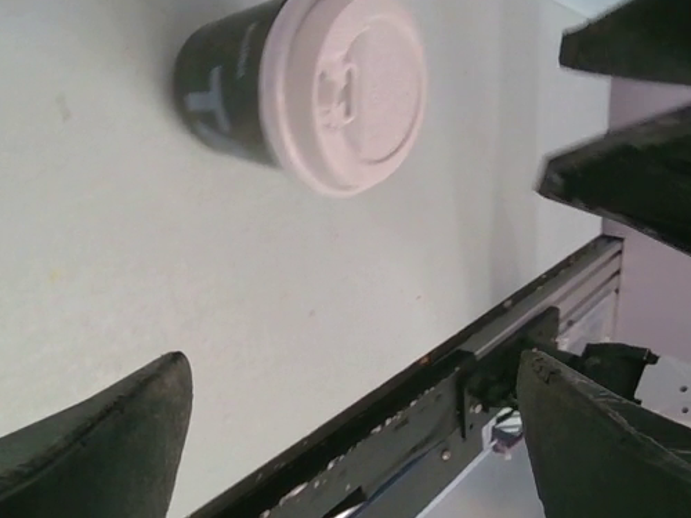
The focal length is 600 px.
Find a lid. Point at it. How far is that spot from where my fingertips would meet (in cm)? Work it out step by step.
Where the fingertips would meet: at (353, 362), depth ≈ 14.9 cm
Lid: at (346, 112), depth ≈ 23.8 cm
Ahead = object depth - fingertip depth = 23.8 - 14.9 = 8.9 cm
Right of the fingertips ≈ -0.4 cm
Down from the fingertips ≈ -8.9 cm
Distance = √(ahead² + right² + down²) = √(8.9² + (-0.4)² + (-8.9)²) = 12.6 cm
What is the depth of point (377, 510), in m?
0.495
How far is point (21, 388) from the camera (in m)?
0.268
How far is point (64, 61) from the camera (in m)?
0.253
